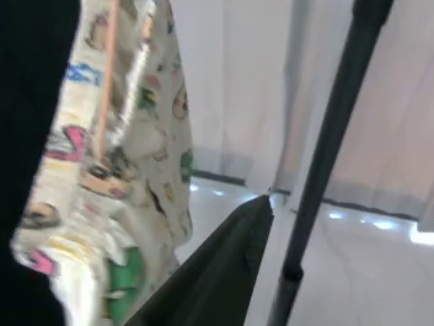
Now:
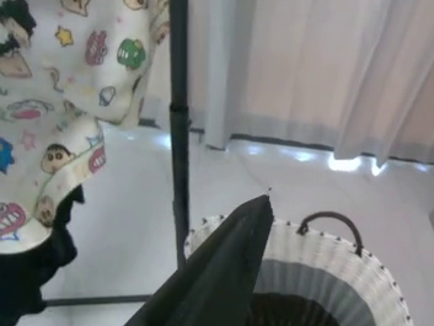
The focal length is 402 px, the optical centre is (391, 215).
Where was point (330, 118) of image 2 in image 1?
[419, 189]
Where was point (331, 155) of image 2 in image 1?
[414, 226]
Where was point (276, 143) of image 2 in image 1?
[359, 209]
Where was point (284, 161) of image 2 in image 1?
[365, 230]
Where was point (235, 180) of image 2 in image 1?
[315, 249]
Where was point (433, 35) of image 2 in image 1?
out of view
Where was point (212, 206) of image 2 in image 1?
hidden
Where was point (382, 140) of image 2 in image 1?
out of view
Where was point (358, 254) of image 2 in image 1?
out of view
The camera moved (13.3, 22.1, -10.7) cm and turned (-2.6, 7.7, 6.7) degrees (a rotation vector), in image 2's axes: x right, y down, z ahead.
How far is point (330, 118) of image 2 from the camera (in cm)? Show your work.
In image 1: (419, 189)
Lens distortion: small
Without the rotation = (419, 189) rotated by (2.6, -7.7, -6.7) degrees = (361, 171)
Disparity in y = 171 - 118 = 53 px
Pixels from centre = 171 - 215 = -44 px
Depth = (focal length * move down - pixels from centre * move ahead) / disparity = (402 * 22.1 - (-44) * (-10.7)) / 53 = (8884.2 - 470.8) / 53 = 8413.4 / 53 = 158.7 cm
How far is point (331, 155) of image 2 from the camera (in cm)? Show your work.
In image 1: (414, 226)
Lens distortion: small
Without the rotation = (414, 226) rotated by (2.6, -7.7, -6.7) degrees = (360, 208)
Disparity in y = 208 - 155 = 53 px
Pixels from centre = 208 - 215 = -7 px
Depth = (focal length * move down - pixels from centre * move ahead) / disparity = (402 * 22.1 - (-7) * (-10.7)) / 53 = (8884.2 - 74.9) / 53 = 8809.3 / 53 = 166.2 cm
